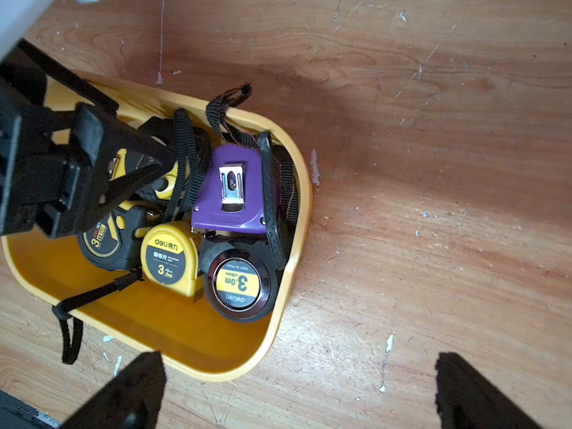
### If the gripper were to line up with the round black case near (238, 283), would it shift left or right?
Left.

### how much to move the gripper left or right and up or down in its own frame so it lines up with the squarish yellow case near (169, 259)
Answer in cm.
10.8 cm to the left and 4.7 cm down.

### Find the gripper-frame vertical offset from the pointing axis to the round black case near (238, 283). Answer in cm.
4.4 cm down.

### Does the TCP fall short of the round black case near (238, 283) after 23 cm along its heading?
No.

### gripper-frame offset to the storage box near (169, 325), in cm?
10.3 cm to the left, 8.3 cm down and 9.2 cm forward.

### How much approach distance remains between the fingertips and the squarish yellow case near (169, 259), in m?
0.121 m.

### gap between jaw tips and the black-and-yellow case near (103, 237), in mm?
218 mm.

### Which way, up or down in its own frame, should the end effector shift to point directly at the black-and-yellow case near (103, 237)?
Down.

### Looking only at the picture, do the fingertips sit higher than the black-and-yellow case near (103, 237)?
No.

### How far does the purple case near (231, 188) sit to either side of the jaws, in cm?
5.3 cm to the left.

